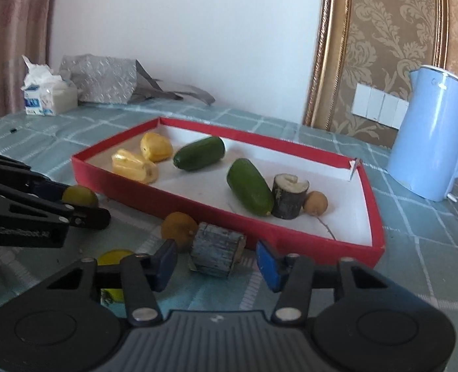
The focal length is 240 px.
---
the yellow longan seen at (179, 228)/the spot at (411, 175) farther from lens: The spot at (411, 175).
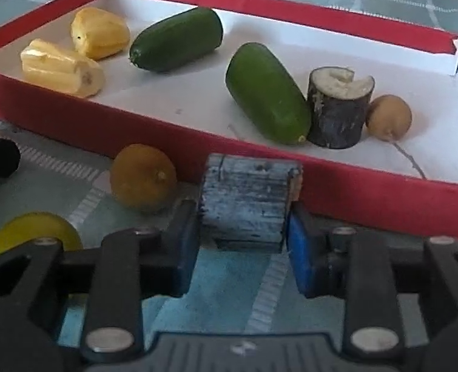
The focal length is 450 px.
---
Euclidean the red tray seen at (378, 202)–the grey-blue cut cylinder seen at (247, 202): 74 mm.
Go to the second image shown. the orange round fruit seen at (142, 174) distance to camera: 189 mm.
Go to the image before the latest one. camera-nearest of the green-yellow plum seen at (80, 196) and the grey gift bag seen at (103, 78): The green-yellow plum.
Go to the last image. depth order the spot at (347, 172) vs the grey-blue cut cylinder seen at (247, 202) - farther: The spot at (347, 172).
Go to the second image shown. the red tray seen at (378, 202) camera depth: 185 mm.
